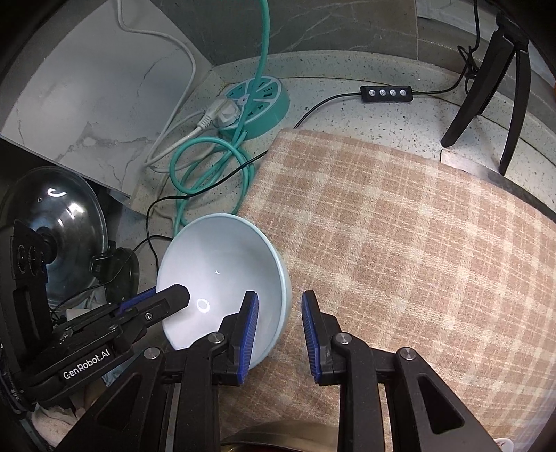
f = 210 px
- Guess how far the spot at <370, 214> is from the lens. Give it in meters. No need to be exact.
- 0.16 meters
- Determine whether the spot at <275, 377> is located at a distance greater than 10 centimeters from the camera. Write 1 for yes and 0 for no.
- 1
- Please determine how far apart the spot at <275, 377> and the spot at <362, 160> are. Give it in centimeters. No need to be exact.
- 21 centimeters
